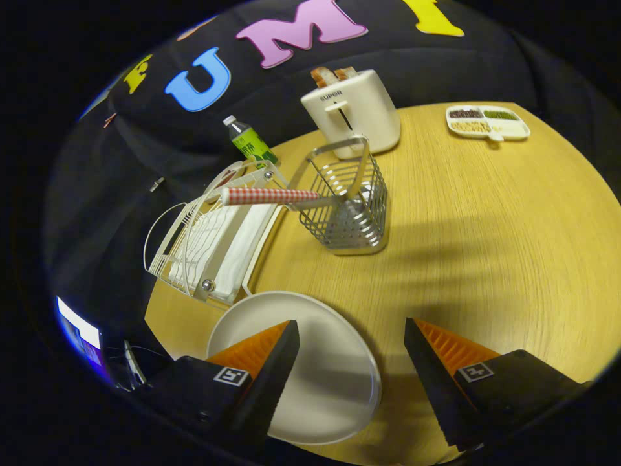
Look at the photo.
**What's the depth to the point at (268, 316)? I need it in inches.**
9.2 inches

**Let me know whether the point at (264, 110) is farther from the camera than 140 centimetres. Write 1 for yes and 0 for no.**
0

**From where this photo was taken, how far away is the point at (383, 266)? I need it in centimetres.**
21.1 centimetres

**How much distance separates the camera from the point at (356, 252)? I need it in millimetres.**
228 millimetres

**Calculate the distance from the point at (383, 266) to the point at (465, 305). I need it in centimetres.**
9.8 centimetres

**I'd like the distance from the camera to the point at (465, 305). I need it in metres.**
0.138 metres

